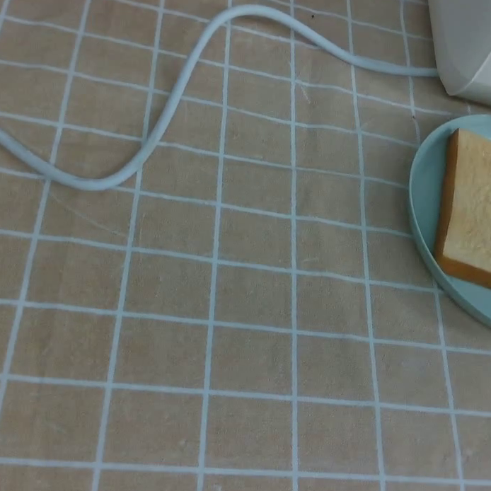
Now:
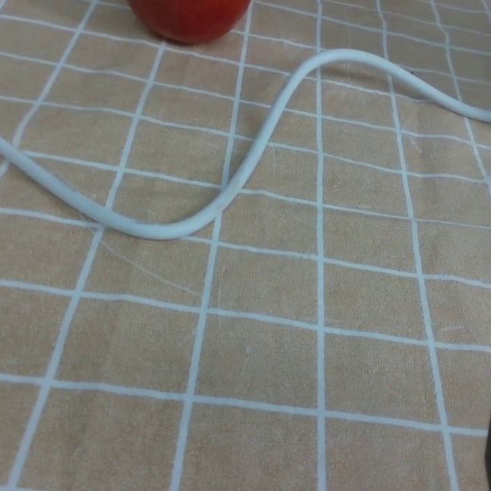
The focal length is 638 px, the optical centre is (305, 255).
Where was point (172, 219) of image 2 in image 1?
[103, 173]
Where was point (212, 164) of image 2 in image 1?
[134, 118]
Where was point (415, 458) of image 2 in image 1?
[271, 351]
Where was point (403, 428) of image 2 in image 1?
[266, 331]
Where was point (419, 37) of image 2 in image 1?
out of view
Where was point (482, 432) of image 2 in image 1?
[320, 333]
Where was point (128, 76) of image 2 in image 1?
[61, 27]
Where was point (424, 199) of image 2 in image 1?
[305, 147]
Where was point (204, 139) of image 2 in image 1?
[129, 93]
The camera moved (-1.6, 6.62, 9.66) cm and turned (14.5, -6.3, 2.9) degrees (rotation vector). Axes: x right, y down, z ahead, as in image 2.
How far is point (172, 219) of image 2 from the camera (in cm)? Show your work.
Match in image 1: (103, 173)
Lens distortion: small
Corrected for the turn = (103, 173) rotated by (-14.5, 6.3, -2.9) degrees = (178, 344)
Shift in y = 344 - 219 = 125 px
Pixels from centre = 344 - 255 = 89 px
Depth = (focal length · move down - pixels from centre · move ahead) / shift = (638 · 6.62 - 89 · 9.66) / 125 = (4223.56 - 859.74) / 125 = 3363.82 / 125 = 26.9 cm
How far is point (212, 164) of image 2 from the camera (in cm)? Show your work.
Match in image 1: (134, 118)
Lens distortion: small
Corrected for the turn = (134, 118) rotated by (-14.5, 6.3, -2.9) degrees = (208, 290)
Shift in y = 290 - 164 = 126 px
Pixels from centre = 290 - 255 = 35 px
Depth = (focal length · move down - pixels from centre · move ahead) / shift = (638 · 6.62 - 35 · 9.66) / 126 = (4223.56 - 338.1) / 126 = 3885.46 / 126 = 30.8 cm
